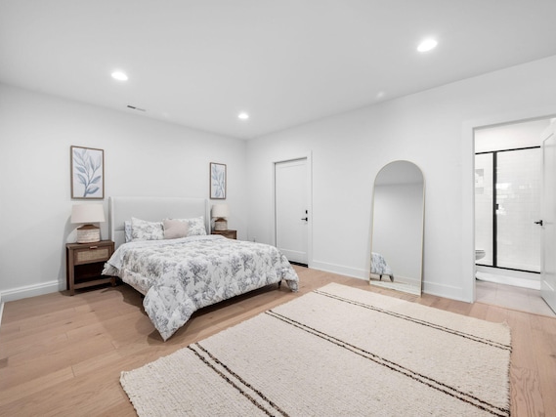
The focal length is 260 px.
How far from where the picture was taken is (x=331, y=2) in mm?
1913

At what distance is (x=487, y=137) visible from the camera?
4614mm

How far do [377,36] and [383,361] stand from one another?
8.65 ft

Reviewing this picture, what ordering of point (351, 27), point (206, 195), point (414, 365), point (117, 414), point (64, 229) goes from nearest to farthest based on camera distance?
1. point (117, 414)
2. point (414, 365)
3. point (351, 27)
4. point (64, 229)
5. point (206, 195)

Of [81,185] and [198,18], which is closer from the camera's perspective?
[198,18]

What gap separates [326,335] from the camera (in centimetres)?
227

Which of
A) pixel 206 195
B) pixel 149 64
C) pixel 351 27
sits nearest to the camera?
pixel 351 27

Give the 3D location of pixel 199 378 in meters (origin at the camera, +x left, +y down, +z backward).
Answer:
(0.51, 1.11, -1.70)

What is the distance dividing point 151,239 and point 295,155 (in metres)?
2.83

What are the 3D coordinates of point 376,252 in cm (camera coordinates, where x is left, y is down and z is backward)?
(-143, 64, -383)

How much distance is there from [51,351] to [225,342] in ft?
4.43

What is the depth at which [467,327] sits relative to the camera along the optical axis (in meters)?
2.43

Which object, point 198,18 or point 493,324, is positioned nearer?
point 198,18

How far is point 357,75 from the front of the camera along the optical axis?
3000 millimetres

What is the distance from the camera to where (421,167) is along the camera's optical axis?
3.47 metres

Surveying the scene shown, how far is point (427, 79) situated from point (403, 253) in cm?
218

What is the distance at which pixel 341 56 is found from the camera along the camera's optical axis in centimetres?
260

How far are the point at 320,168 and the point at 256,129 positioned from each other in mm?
1540

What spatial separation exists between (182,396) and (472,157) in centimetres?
364

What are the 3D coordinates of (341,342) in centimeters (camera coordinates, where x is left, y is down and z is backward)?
(-52, 110, -216)

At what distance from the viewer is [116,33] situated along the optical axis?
2220 millimetres

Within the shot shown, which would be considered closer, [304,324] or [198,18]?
[198,18]

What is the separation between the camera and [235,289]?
9.62ft
